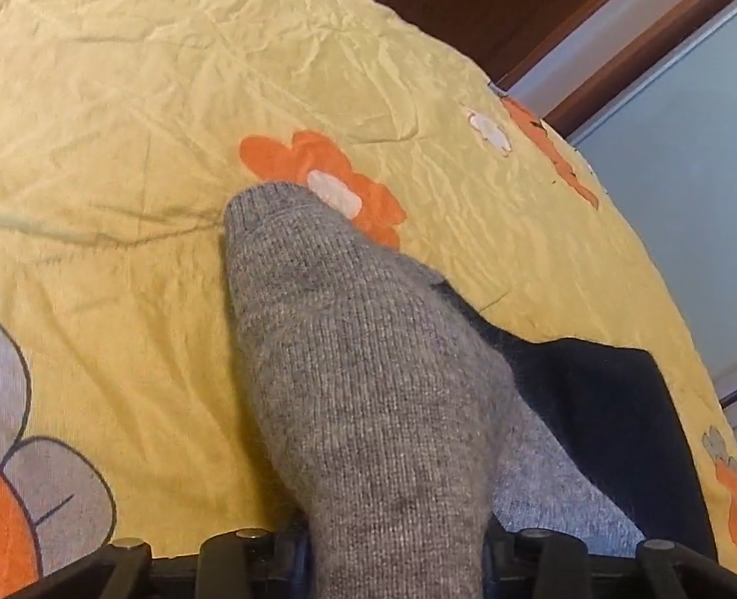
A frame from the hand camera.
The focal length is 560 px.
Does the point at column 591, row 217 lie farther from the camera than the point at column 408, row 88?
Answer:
Yes.
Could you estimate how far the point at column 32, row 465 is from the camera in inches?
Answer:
Approximately 4.4 in.
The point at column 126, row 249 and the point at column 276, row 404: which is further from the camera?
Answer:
The point at column 126, row 249.
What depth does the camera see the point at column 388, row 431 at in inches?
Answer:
Approximately 4.7 in.
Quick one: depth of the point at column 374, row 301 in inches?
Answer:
Approximately 5.9 in.
